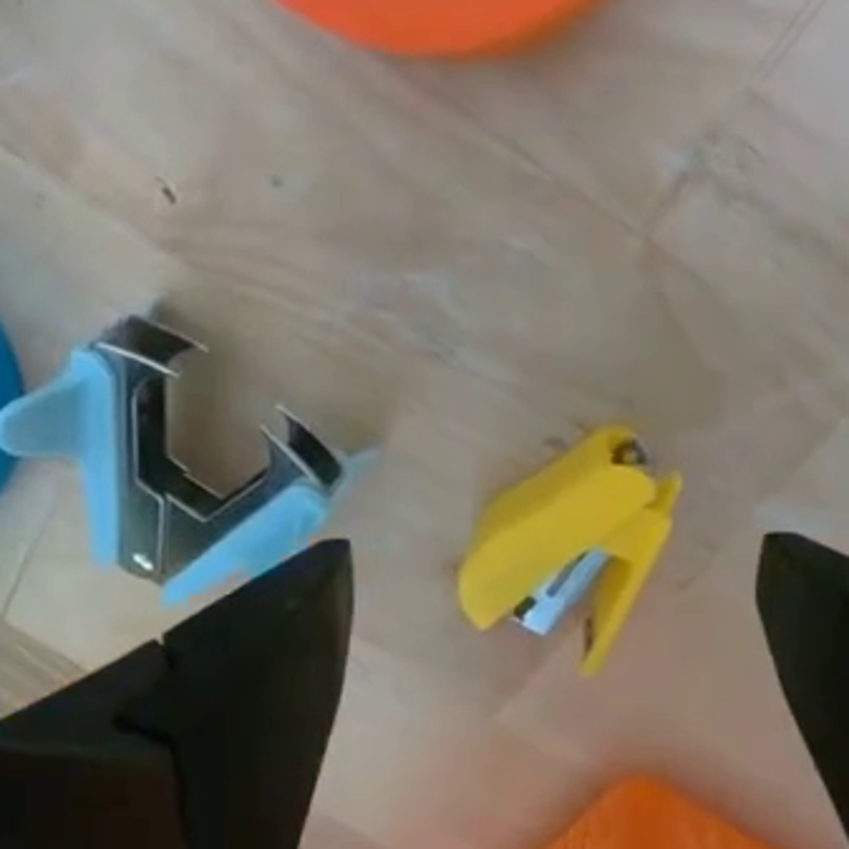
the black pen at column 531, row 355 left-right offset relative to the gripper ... not in this picture
the small yellow staple remover at column 568, row 547 lateral displacement relative to the gripper ... 0.5 cm to the right
